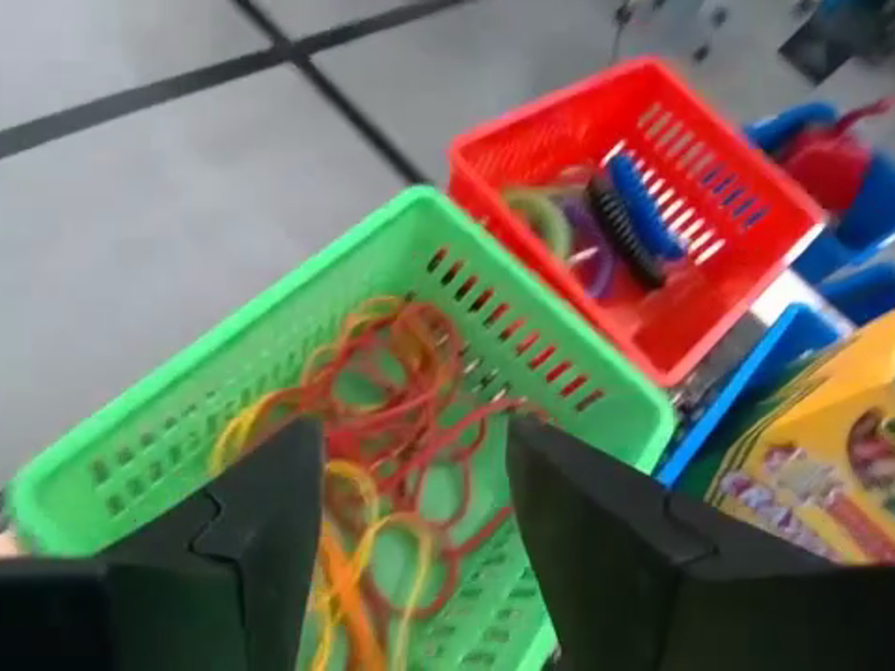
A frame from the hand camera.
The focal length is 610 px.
Q1. To slide the red basket at (743, 217) toward the centre of the photo, which side of it should you push on, left or right?
A1. right

Q2. Scanning sideways across the image, starting from which edge, left or right, would the green basket at (122, 466) turn up later?
A2. right

